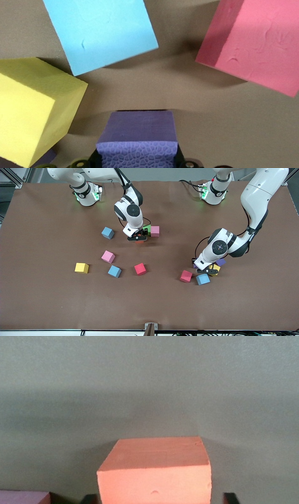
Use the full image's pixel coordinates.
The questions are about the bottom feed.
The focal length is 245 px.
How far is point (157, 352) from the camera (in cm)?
17.2
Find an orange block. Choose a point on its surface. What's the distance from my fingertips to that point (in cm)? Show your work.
Where the fingertips would meet: at (160, 500), depth ≈ 16.4 cm
Orange block: at (154, 474), depth ≈ 12.8 cm
Forward = object depth − fingertip depth = 12.8 − 16.4 = -3.6 cm
Right of the fingertips ≈ -0.1 cm
Down from the fingertips ≈ -2.7 cm
Straight-line distance = √(forward² + right² + down²) = √((-3.6)² + (-0.1)² + (-2.7)²) = 4.5 cm
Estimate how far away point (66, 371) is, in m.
0.17
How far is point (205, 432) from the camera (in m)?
0.19
